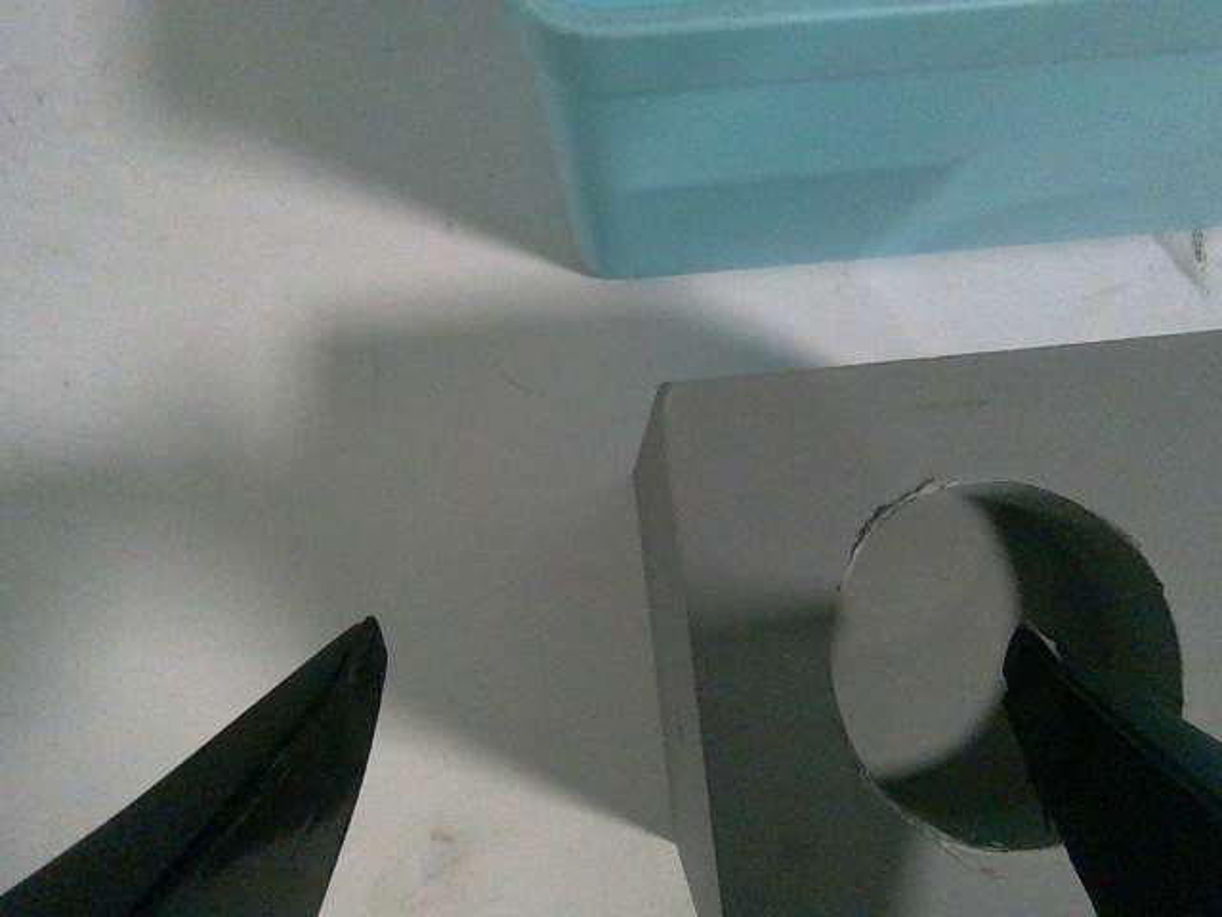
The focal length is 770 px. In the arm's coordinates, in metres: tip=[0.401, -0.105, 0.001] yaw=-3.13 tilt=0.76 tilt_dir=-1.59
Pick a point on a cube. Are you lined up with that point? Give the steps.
Cube: at (862, 480)
Spot straight below the gripper: (672, 631)
Error right in the picture ≈ 0.026 m
Error up in the picture ≈ 0.022 m
Picture right, in the arm's axes = (cos(yaw), sin(yaw)) = (cos(-3.13), sin(-3.13)) = (-1.000, -0.012)
Picture up, in the arm's axes = (-sin(yaw), cos(yaw)) = (0.012, -1.000)
Move = error right * picture right + error up * picture up = 0.026 * (-1.000, -0.012) + 0.022 * (0.012, -1.000) = (-0.026, -0.022) m
New position = tip + move = (0.401, -0.105) + (-0.026, -0.022) = (0.375, -0.127) m
Distance to move = sqrt((-0.026)^2 + (-0.022)^2) = 0.034 m
Lined up (within 0.02 m)? 0.034 >= 0.02, so no
